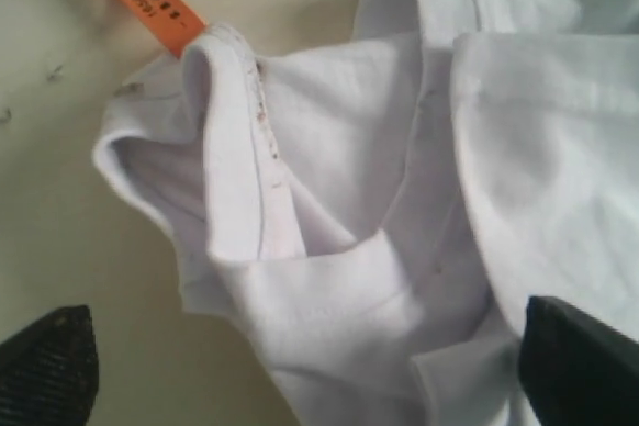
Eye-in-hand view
Input: does the gripper need to shift left to line up with the orange tag at [168, 18]
(1) No
(2) Yes
Output: 2
Input: How far in front of the tool tip does the orange tag at [168, 18] sit along the gripper's pointing direction, ignoring sideways offset?
(1) 1.5 inches
(2) 2.9 inches
Output: 2
Input: gripper to the white T-shirt at [298, 179] move?? left right up down fwd back
(1) 0.1 inches to the left, 0.8 inches down, 1.9 inches forward
(2) 0.1 inches to the left, 0.8 inches up, 1.9 inches forward
Output: 2
